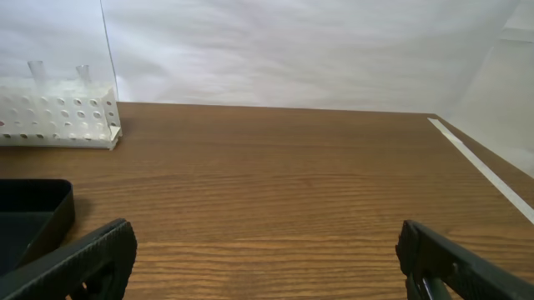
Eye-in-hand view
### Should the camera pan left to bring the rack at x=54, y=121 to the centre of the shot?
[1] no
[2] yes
[2] yes

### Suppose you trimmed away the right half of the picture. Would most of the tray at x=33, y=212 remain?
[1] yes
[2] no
[1] yes

